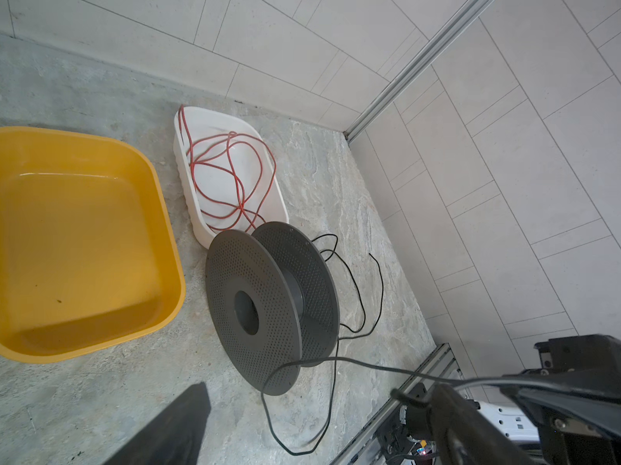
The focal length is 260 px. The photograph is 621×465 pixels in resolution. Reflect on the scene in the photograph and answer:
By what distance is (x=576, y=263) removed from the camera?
0.569m

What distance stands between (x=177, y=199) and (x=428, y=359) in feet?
2.289

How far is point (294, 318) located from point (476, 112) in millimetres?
731

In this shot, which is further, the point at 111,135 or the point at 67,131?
the point at 111,135

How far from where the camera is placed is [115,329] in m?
0.319

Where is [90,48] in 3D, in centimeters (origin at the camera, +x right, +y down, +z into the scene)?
(-37.0, -29.0, 46.9)

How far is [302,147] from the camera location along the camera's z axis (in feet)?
2.385

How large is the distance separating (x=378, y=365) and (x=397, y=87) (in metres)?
0.745

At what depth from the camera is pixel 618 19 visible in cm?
51.6

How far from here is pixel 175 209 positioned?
0.434 m

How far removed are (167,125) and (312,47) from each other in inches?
14.39

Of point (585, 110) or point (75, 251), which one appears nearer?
point (75, 251)

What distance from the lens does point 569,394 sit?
0.600ft

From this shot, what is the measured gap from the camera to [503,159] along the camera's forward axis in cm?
65.3

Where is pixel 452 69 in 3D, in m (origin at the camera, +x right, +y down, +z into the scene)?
(0.389, -0.413, 0.722)

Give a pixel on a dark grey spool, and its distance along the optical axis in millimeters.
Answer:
(257, 309), 303 millimeters

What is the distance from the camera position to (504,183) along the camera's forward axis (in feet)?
2.146

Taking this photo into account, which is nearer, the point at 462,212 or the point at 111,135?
the point at 111,135
